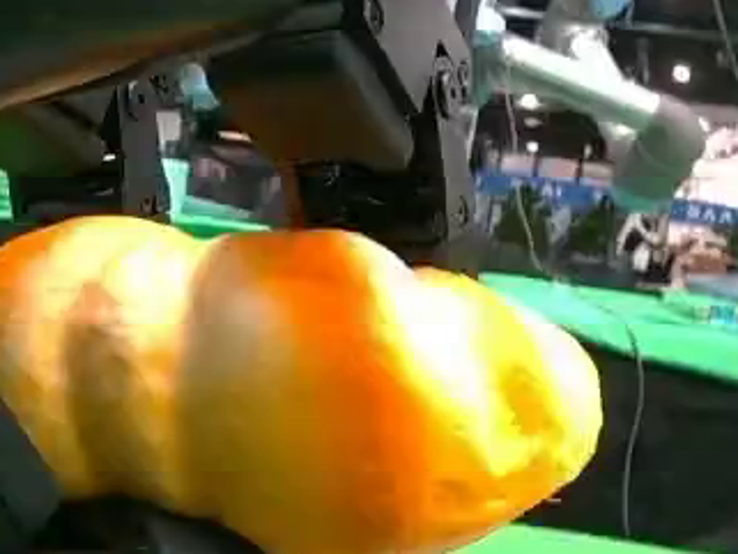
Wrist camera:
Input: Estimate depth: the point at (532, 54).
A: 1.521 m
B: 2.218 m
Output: A
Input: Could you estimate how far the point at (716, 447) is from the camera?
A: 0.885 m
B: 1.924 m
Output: A
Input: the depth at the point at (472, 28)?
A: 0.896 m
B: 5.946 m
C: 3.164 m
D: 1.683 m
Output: A
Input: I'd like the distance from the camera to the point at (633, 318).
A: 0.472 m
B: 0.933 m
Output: B
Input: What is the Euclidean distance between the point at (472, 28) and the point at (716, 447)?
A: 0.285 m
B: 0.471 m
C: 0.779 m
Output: B
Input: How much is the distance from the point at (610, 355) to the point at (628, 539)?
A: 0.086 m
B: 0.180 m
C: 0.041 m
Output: B
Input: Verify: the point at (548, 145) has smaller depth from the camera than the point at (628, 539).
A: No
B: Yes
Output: A
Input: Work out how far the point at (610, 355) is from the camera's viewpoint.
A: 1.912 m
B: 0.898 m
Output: B
